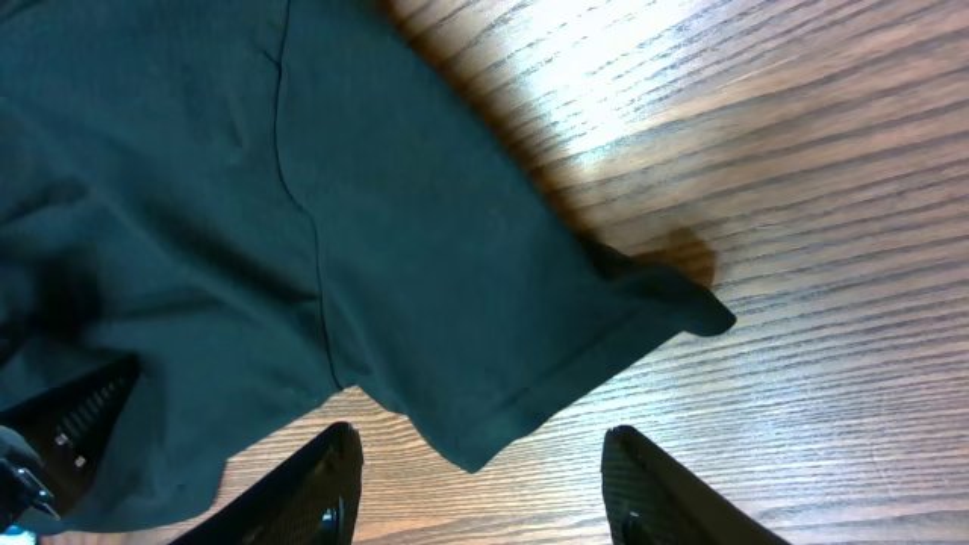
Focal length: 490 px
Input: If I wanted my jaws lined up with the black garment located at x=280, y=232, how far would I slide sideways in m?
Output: left by 0.092
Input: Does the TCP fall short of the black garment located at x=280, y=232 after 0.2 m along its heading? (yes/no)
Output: No.
